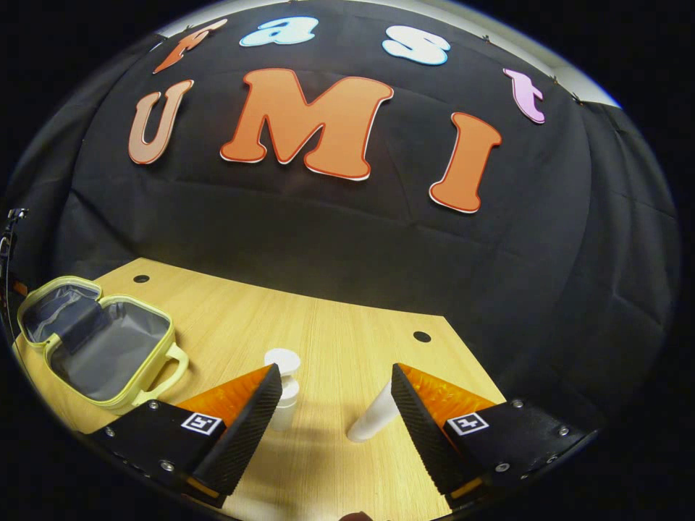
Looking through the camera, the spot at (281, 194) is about 51.7 cm away.
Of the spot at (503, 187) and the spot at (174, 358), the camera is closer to the spot at (174, 358).
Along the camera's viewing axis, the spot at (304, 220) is 54.8 cm out.
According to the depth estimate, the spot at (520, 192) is 50.2 cm from the camera.
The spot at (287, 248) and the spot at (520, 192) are 69.1 cm apart.
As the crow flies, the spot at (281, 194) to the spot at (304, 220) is 9.2 cm.
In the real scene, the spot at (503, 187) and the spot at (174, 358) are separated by 88.1 cm, point to point.
